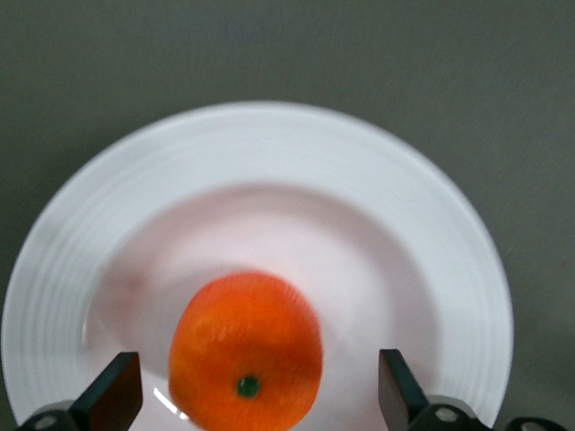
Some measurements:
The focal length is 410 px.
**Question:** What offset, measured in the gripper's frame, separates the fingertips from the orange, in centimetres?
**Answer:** left: 0.4 cm, up: 1.3 cm and back: 1.1 cm

